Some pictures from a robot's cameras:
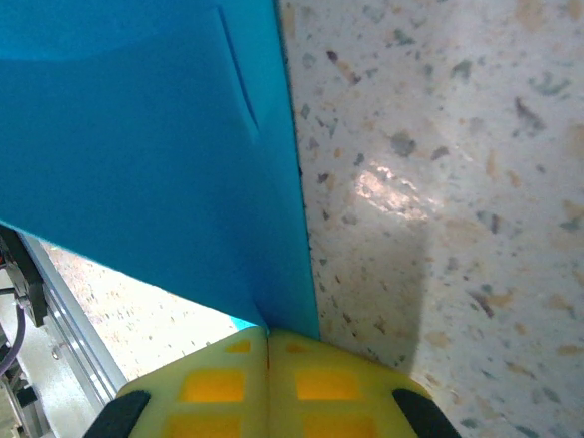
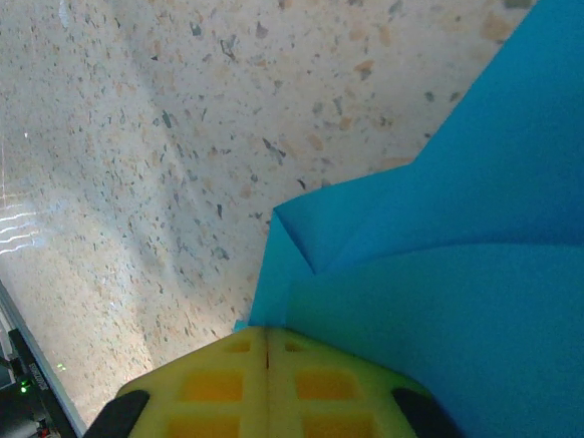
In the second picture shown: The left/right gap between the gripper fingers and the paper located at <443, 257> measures 2.4 centimeters right.
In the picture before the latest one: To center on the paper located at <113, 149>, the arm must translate left.
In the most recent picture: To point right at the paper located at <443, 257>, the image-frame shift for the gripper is up.
